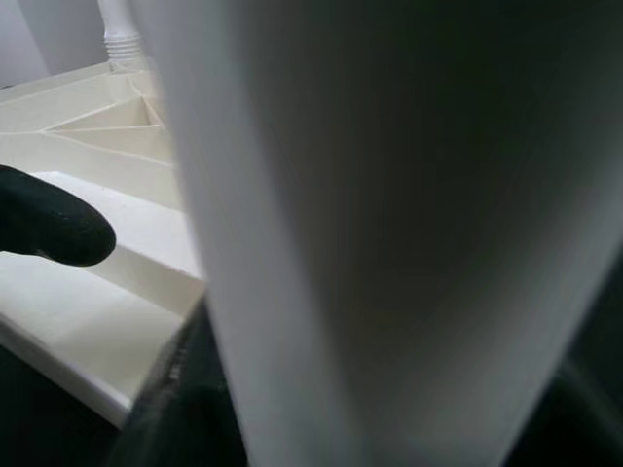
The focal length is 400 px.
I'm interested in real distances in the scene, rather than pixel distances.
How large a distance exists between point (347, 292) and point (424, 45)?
3.2 cm

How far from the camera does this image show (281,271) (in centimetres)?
5.2

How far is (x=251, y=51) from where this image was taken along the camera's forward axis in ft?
0.152

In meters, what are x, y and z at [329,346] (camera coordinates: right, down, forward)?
(0.002, 0.017, 0.055)

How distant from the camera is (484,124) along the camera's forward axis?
0.147ft

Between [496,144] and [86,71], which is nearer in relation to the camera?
[496,144]

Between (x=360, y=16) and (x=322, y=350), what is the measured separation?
0.138ft

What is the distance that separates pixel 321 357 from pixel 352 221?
2.0 centimetres

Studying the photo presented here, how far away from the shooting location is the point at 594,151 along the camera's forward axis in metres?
0.048

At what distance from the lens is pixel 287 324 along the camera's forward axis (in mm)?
54

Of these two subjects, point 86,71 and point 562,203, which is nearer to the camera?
point 562,203

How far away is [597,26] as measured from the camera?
0.138 feet

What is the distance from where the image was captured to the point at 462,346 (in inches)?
2.21

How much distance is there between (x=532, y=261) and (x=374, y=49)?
0.121ft

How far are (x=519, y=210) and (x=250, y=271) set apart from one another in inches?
1.44

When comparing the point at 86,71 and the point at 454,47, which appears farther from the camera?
the point at 86,71

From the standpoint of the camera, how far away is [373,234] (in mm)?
51

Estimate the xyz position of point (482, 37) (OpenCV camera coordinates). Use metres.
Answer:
(0.018, -0.020, 0.041)

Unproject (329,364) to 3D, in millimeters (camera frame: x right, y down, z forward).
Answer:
(2, 19, 55)

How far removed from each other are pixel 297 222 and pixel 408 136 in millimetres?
17

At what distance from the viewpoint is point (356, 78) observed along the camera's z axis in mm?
44
